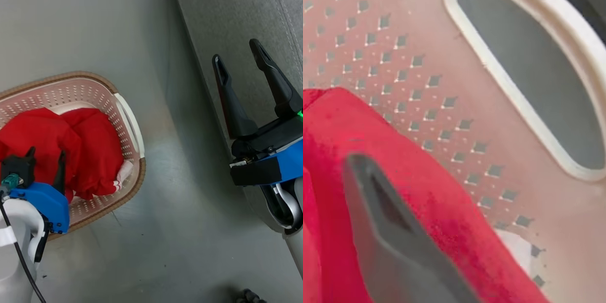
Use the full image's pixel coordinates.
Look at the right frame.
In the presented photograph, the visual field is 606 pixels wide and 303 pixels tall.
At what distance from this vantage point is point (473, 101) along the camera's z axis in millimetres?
227

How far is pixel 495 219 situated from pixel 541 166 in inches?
1.51

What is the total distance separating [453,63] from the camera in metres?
0.224

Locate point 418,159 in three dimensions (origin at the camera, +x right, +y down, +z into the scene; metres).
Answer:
(-0.014, 0.003, 0.201)

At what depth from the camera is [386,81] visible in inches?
9.95

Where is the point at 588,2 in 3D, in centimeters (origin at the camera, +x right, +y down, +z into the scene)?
(9.9, -11.8, 43.1)

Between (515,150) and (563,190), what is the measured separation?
0.024 meters

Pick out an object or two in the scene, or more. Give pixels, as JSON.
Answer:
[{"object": "white side handle", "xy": [562, 61]}]

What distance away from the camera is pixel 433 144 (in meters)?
0.253

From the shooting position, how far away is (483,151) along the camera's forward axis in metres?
0.236

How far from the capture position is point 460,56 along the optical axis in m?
0.220

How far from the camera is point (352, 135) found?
210 millimetres

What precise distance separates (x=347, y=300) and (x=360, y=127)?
79 millimetres

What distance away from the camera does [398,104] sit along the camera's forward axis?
25.8cm
